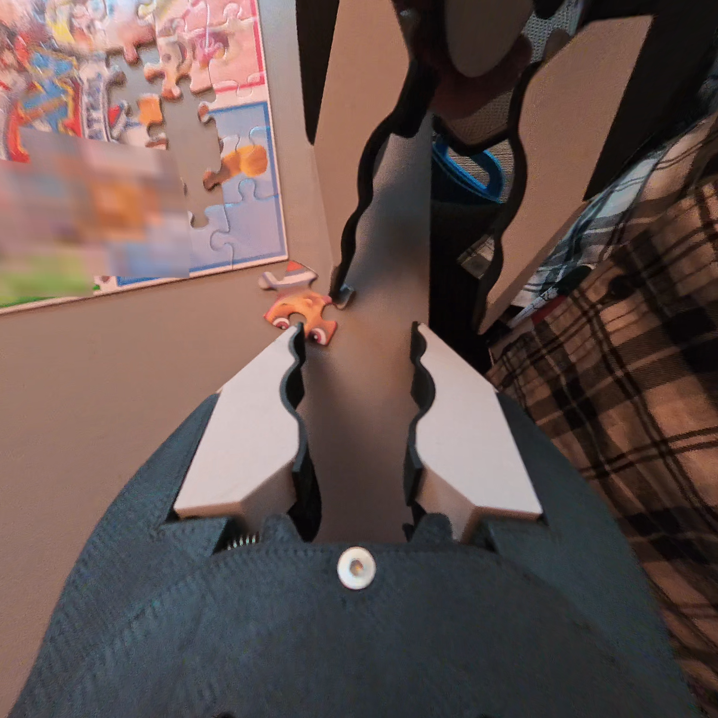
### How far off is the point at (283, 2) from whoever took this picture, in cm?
18.0

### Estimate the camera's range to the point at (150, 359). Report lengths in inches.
6.5

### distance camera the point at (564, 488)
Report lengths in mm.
65

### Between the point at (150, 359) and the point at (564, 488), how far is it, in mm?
191

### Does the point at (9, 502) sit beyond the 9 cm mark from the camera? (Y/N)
Y.

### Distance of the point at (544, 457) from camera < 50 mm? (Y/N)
N.

